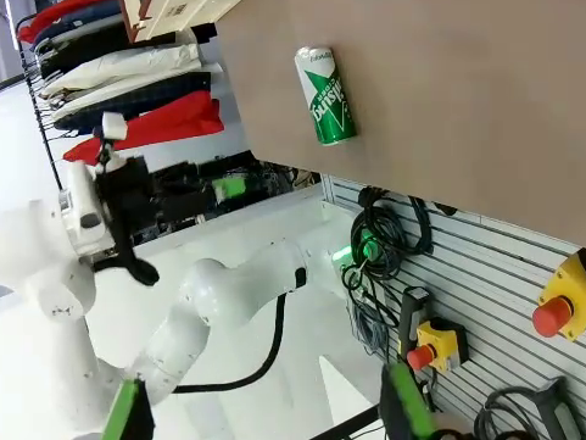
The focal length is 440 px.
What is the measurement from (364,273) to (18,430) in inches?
73.75

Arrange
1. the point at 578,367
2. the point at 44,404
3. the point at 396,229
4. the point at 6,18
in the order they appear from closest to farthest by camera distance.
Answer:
1. the point at 578,367
2. the point at 396,229
3. the point at 44,404
4. the point at 6,18

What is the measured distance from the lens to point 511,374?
0.638m

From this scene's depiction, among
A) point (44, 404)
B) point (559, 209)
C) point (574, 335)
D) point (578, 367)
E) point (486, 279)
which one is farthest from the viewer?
point (44, 404)

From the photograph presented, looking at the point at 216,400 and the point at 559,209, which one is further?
the point at 216,400

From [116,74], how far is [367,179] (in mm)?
1437

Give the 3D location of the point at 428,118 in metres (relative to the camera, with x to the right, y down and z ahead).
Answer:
(0.146, -0.110, 0.453)

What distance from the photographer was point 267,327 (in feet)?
6.390

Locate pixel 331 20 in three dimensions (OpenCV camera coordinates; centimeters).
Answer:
(5.3, -26.6, 54.3)

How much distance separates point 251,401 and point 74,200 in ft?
5.953

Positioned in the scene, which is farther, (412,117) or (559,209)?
(412,117)

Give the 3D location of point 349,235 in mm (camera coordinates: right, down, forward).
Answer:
(123, 34, 953)

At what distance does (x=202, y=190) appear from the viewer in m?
0.520

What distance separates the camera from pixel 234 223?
2078mm

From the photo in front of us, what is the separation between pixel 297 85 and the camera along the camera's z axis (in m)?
0.706

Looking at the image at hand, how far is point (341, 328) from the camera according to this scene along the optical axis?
214.3cm

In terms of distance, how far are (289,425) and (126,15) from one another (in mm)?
1997

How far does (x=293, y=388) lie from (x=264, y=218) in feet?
2.801

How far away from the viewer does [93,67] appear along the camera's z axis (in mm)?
1595

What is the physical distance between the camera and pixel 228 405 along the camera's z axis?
196.9 centimetres

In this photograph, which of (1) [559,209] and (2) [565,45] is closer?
(2) [565,45]

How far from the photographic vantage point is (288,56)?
698 mm

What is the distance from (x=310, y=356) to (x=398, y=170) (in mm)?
1728
